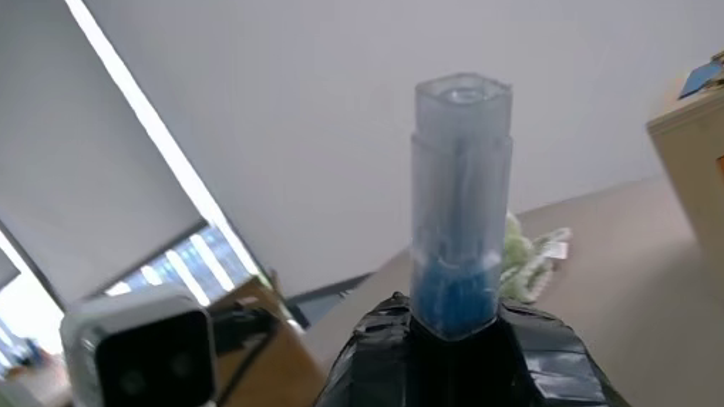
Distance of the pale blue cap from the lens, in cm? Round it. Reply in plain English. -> The depth is 7 cm.
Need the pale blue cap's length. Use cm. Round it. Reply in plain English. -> Roughly 3 cm at its longest.
